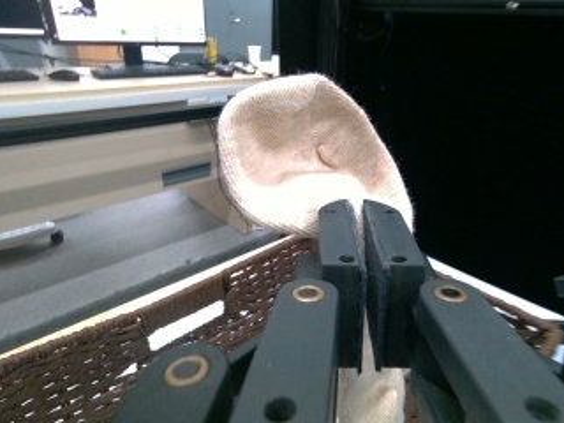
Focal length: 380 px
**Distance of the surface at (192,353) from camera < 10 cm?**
Yes.

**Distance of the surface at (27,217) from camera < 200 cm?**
Yes.

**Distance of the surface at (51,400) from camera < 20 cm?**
No.

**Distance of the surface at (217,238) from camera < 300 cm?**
Yes.

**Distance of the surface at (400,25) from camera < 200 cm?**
Yes.

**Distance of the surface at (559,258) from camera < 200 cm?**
Yes.

